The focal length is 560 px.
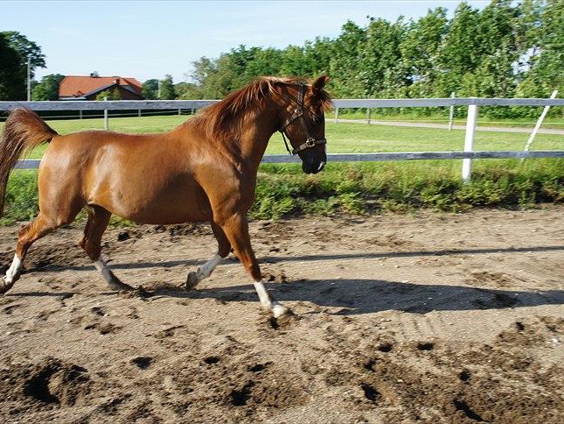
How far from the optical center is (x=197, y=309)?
5.28 meters

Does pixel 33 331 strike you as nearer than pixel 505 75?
Yes

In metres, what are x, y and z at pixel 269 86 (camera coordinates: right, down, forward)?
(-0.12, -1.18, 5.28)

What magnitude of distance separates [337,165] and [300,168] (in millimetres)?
797

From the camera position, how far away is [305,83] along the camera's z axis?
5.38 meters

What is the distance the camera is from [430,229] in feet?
27.3

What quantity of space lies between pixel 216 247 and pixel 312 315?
2392 mm

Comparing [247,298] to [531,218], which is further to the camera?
[531,218]

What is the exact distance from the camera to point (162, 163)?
5.15m

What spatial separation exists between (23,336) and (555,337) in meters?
4.49

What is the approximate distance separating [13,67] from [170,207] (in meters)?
61.3

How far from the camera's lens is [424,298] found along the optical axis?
5.73 meters

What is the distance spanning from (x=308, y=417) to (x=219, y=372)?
80cm

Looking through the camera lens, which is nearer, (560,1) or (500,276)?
(500,276)

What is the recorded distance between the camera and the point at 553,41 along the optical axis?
2825cm

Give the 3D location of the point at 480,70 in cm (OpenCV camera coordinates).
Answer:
(1050, -747, 3011)

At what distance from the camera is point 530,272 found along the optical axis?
21.8 feet

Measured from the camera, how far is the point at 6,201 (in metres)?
8.16

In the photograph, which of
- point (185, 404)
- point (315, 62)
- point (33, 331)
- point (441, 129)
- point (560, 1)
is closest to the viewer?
point (185, 404)

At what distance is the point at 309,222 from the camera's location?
27.7 ft

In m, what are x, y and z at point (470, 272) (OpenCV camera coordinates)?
(2.17, 0.70, 6.55)

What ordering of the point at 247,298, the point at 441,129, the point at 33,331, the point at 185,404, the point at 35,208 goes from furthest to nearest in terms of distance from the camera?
the point at 441,129 > the point at 35,208 > the point at 247,298 > the point at 33,331 > the point at 185,404

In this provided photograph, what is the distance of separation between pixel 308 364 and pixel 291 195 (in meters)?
5.01
